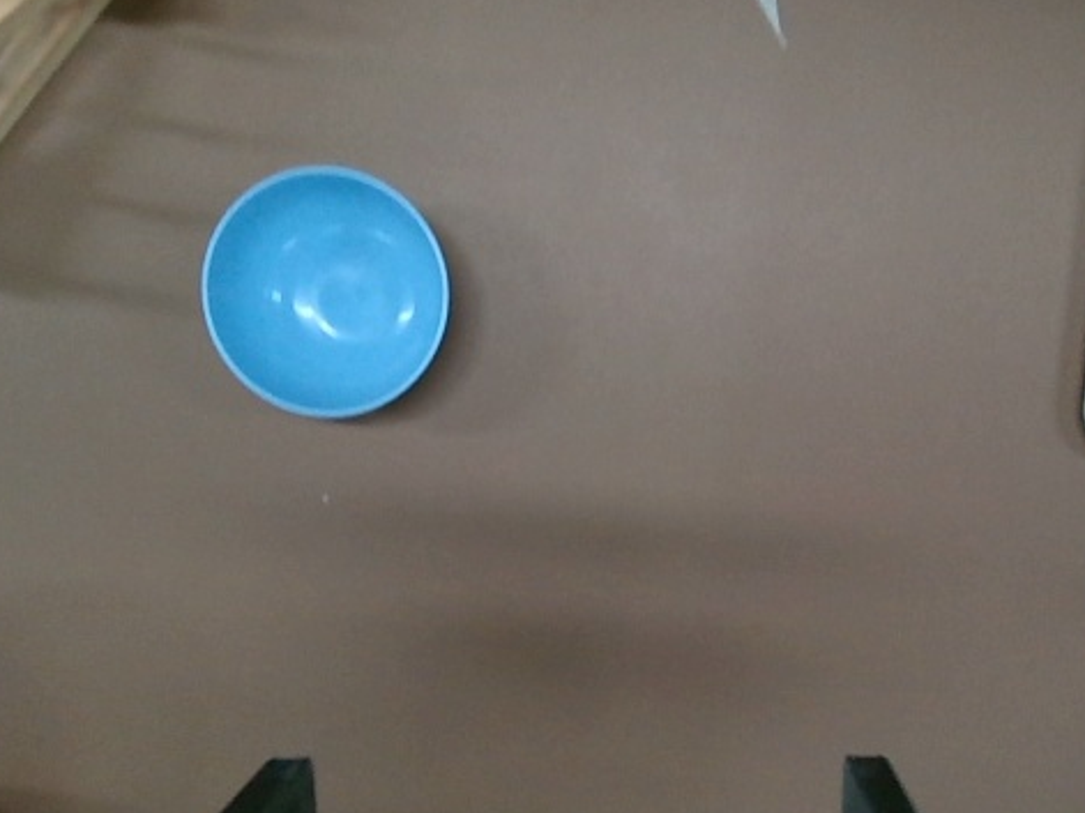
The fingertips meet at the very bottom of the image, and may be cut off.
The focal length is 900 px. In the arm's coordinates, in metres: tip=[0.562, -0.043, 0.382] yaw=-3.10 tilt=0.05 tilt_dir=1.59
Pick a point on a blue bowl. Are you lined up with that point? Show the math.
Blue bowl: at (325, 268)
Where the gripper would land: (623, 451)
Offset right in the image ~ -0.170 m
Offset up in the image ~ 0.113 m
Image right, in the arm's axes = (cos(yaw), sin(yaw)) = (cos(-3.10), sin(-3.10)) = (-0.999, -0.042)
Image up, in the arm's axes = (-sin(yaw), cos(yaw)) = (0.042, -0.999)
Move = offset right * image right + offset up * image up = -0.170 * (-0.999, -0.042) + 0.113 * (0.042, -0.999) = (0.175, -0.106) m
New position = tip + move = (0.562, -0.043) + (0.175, -0.106) = (0.737, -0.149) m
Length of the move = sqrt(0.175**2 + (-0.106)**2) = 0.205 m
Lined up (within 0.02 m)? 0.205 >= 0.02, so no
